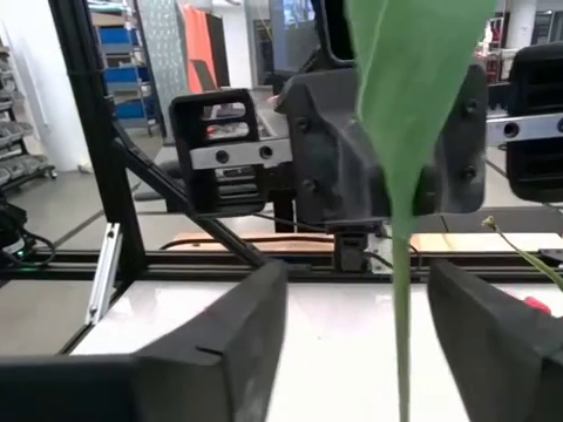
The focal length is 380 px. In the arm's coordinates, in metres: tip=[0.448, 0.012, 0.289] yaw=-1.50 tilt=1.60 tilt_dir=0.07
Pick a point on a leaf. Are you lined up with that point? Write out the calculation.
Leaf: pixel (414, 35)
Where the gripper would land, going straight down: below the image
Error right in the image ≈ 0.010 m
Error up in the image ≈ -0.008 m (measured in the arm's xy plane; from this camera angle, the point appears above the landing spot)
Image right, in the arm's axes = (cos(yaw), sin(yaw)) = (cos(-1.50), sin(-1.50)) = (0.071, -0.997)
Image up, in the arm's axes = (-sin(yaw), cos(yaw)) = (0.997, 0.071)
Move = error right * image right + error up * image up = 0.010 * (0.071, -0.997) + (-0.008) * (0.997, 0.071) = (-0.007, -0.011) m
Target = tip + move = (0.448, 0.012) + (-0.007, -0.011) = (0.441, 0.001) m
Length of the move = sqrt((-0.007)^2 + (-0.011)^2) = 0.013 m
Lined up (within 0.02 m)? 0.013 < 0.02, so yes
